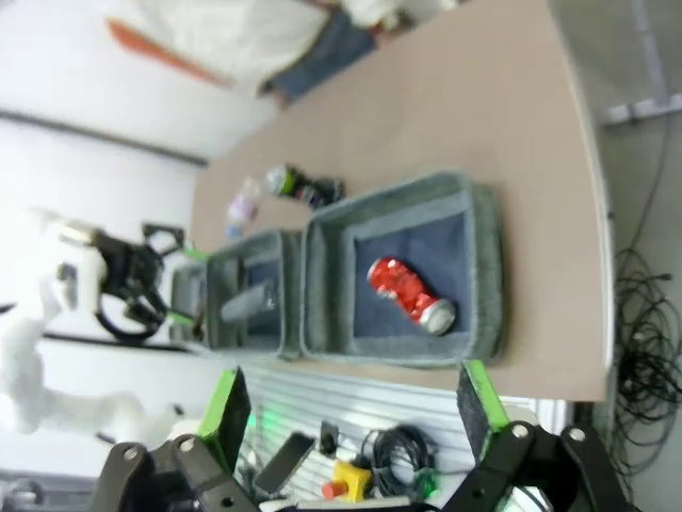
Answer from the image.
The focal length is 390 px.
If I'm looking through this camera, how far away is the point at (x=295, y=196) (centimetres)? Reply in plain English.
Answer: The point at (x=295, y=196) has a depth from the camera of 63.9 cm.
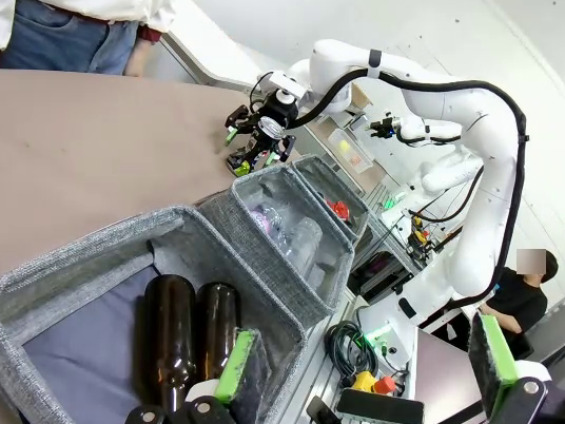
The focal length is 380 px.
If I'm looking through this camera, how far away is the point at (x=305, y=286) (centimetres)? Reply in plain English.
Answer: The point at (x=305, y=286) has a depth from the camera of 45.9 cm.
